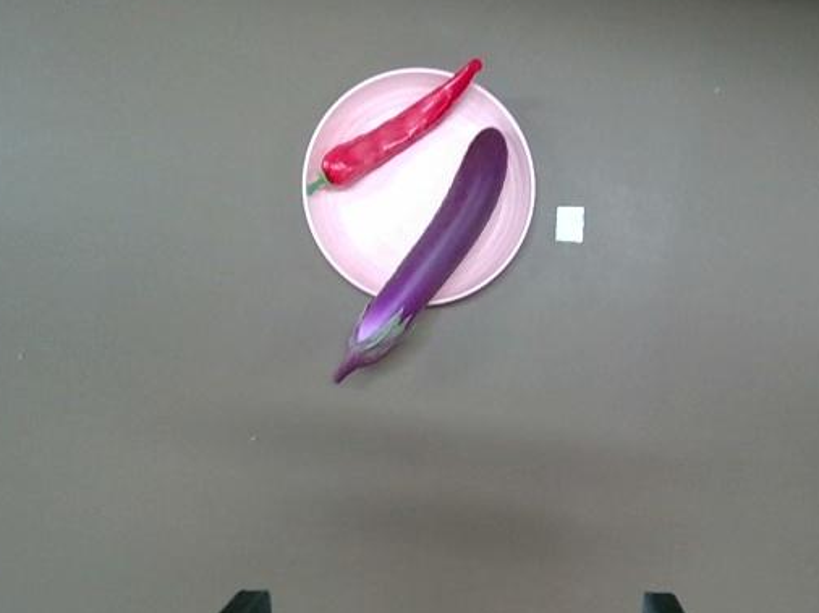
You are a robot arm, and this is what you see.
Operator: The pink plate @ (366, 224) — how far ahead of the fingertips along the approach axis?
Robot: ~16.0 inches
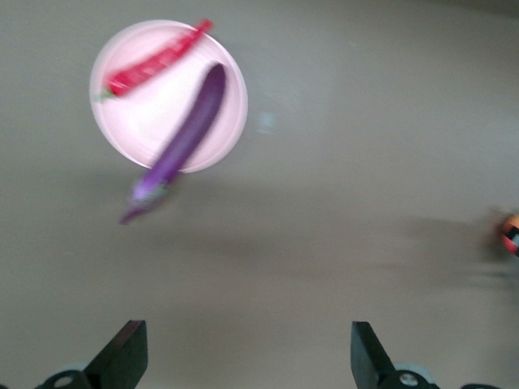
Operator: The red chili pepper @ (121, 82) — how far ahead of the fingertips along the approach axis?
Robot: ~11.8 inches
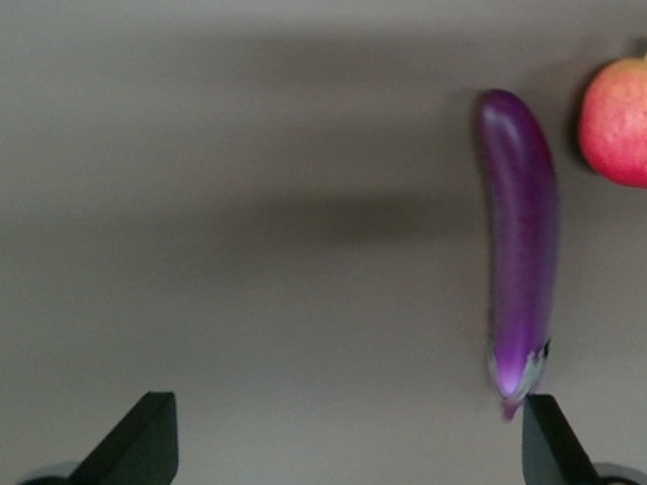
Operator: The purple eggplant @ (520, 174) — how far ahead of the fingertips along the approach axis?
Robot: ~7.3 inches
